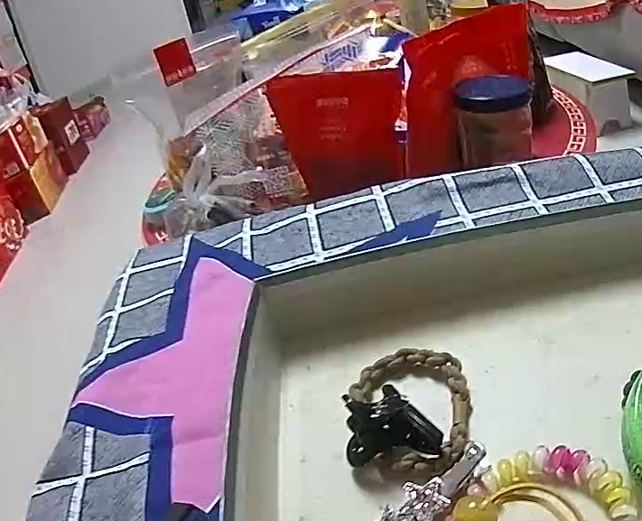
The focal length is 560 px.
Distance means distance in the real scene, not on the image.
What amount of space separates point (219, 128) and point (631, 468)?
0.64 m

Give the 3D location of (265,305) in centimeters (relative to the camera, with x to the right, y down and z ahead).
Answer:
(-2.5, 2.0, 24.8)

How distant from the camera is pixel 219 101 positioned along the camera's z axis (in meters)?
0.61

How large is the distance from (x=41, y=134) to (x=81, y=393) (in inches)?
97.69

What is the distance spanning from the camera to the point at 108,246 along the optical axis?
5.865 feet

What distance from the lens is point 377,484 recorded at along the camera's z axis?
0.605 feet

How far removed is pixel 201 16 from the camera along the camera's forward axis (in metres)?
4.75

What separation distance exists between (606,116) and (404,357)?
61.53 inches

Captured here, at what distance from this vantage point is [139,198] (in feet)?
6.71

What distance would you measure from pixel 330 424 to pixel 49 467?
150 mm

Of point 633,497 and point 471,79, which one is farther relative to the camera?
point 471,79

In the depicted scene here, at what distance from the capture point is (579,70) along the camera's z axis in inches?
58.40

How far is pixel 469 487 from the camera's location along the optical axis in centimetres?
16.5

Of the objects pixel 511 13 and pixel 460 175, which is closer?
pixel 460 175

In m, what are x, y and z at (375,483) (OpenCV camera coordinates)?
(0.017, 0.078, 0.185)

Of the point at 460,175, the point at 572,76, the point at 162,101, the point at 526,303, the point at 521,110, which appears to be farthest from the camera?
the point at 572,76

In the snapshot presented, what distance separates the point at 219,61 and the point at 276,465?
708 mm

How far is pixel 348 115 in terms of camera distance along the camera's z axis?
24.59 inches

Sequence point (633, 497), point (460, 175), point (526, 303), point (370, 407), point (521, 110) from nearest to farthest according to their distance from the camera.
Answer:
point (633, 497) < point (370, 407) < point (526, 303) < point (460, 175) < point (521, 110)

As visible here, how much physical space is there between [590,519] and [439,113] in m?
0.55

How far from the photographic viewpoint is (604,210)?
8.99 inches

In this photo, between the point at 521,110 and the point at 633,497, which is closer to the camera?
the point at 633,497

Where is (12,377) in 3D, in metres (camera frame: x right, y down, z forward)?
(-0.873, 0.277, 1.356)
